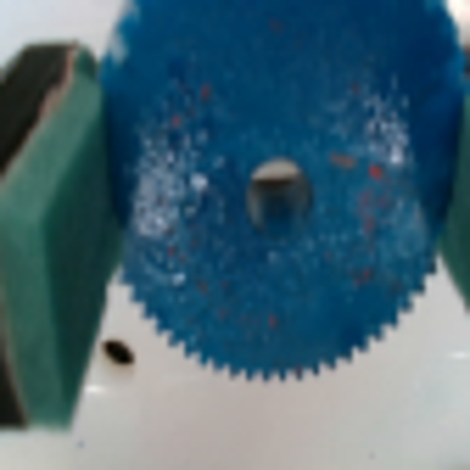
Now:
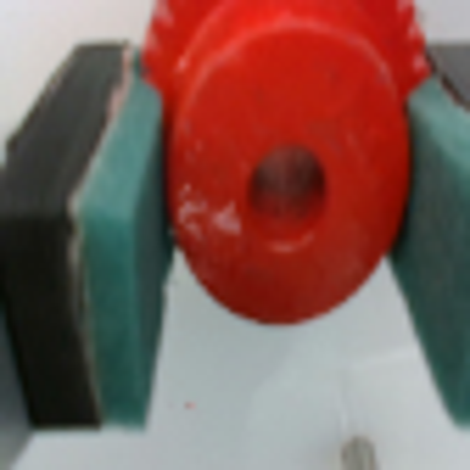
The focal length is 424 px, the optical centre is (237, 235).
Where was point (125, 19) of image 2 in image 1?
out of view
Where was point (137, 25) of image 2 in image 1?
out of view
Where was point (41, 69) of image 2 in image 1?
out of view
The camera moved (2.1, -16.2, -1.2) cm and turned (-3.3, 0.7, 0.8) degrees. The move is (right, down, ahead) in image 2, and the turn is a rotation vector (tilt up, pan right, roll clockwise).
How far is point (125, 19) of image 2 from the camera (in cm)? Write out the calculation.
Same point in image 1: out of view, so can't triangulate
Depth ~ 23.9 cm
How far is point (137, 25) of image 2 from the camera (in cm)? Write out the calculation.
Same point in image 1: out of view, so can't triangulate
Depth ~ 24.1 cm
